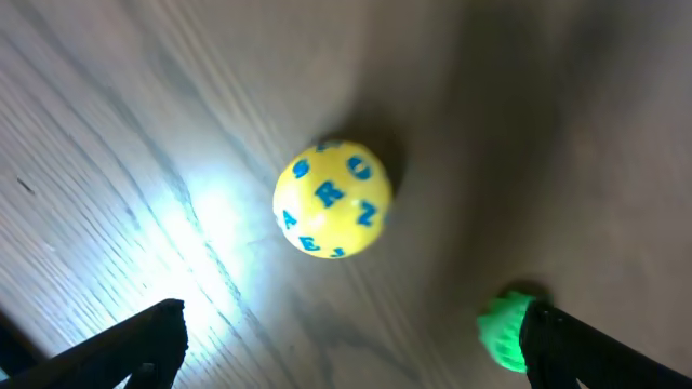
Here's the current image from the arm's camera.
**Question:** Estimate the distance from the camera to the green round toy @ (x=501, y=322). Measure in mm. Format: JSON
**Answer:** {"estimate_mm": 238}

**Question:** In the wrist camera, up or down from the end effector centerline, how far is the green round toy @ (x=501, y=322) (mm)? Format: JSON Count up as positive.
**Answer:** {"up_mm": -111}

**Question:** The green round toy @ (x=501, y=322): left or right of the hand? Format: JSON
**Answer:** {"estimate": "right"}

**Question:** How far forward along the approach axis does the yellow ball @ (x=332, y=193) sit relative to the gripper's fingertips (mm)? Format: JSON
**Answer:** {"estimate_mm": 83}

